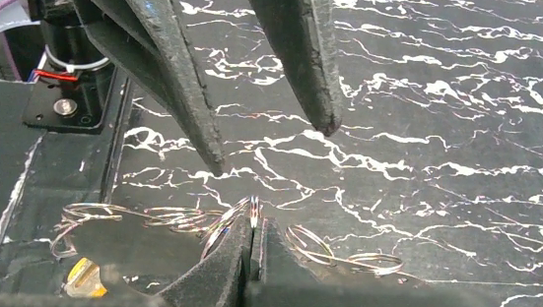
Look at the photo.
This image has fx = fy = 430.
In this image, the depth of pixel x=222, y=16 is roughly 21 in.
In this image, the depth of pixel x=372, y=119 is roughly 19 in.
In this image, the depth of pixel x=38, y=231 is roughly 13 in.
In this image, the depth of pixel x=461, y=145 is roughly 19 in.
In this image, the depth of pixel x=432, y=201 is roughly 16 in.
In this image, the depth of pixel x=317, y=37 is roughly 5 in.
